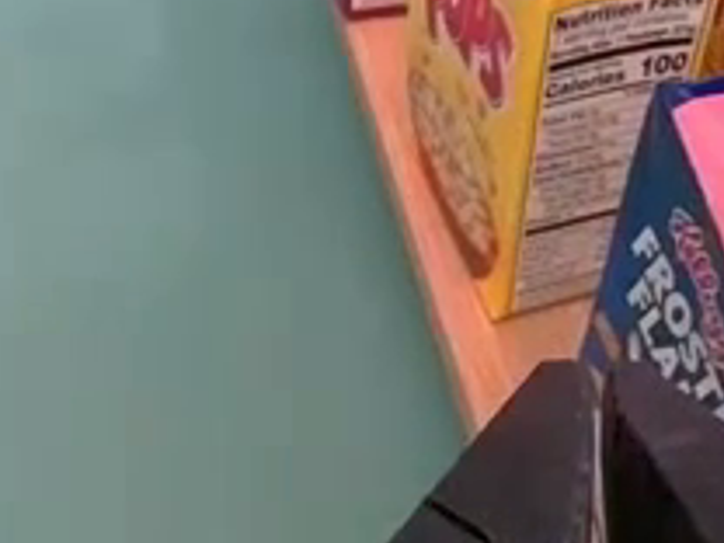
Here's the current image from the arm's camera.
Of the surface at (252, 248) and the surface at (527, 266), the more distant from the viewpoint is the surface at (252, 248).
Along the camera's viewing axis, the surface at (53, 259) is 0.36 m out.
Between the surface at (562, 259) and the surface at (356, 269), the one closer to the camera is the surface at (562, 259).
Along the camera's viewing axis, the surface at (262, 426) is 0.32 m out.
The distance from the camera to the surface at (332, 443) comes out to 0.32 m.
